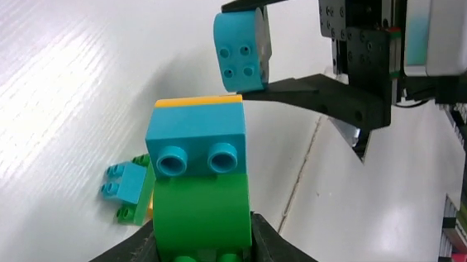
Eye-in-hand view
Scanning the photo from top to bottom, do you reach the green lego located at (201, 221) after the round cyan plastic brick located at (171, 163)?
Yes.
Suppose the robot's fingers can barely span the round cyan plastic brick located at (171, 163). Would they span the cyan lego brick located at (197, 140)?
No.
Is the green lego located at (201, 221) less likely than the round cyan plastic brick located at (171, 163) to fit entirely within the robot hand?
Yes.
